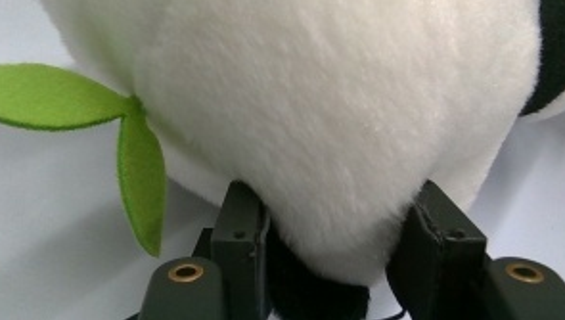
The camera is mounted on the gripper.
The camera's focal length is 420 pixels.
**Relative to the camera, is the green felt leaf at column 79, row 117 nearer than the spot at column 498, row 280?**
nope

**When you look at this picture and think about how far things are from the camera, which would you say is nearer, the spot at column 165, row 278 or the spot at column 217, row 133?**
spot at column 165, row 278

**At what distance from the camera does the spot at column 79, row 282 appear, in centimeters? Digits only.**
11.3

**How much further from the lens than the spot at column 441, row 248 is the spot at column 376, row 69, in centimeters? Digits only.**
2.1

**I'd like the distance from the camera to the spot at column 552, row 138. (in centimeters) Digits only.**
25.6

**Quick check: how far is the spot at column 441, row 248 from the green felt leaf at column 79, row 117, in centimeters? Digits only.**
7.5

